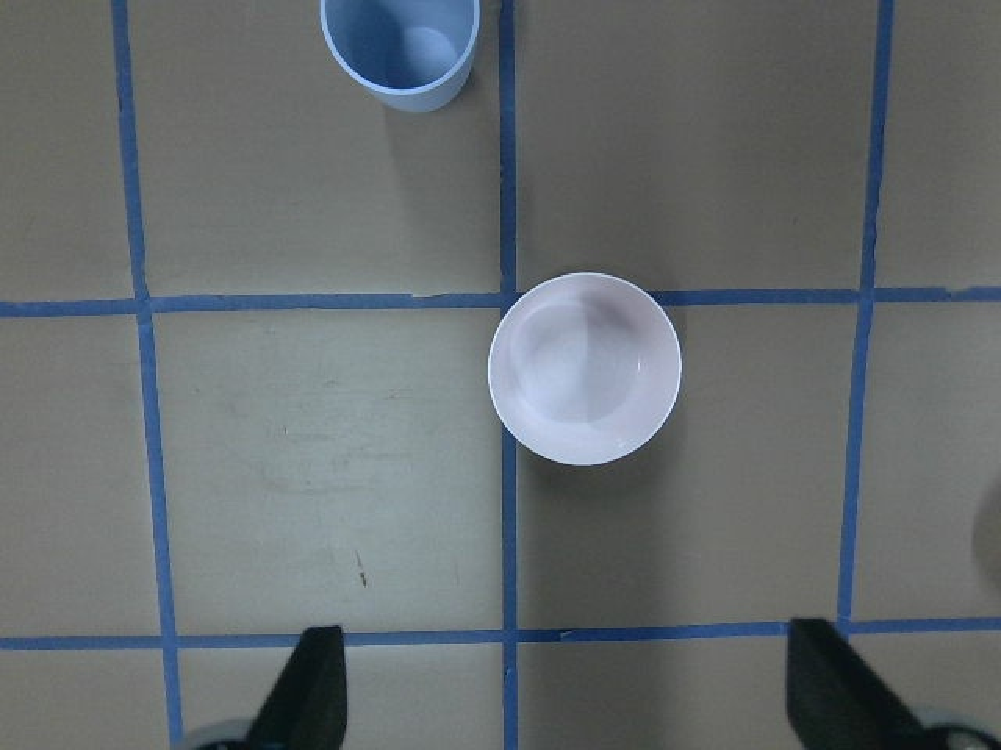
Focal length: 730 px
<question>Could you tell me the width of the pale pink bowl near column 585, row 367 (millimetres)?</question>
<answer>Just about 118 millimetres.</answer>
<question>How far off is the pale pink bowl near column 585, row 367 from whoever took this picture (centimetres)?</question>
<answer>I'd estimate 47.7 centimetres.</answer>
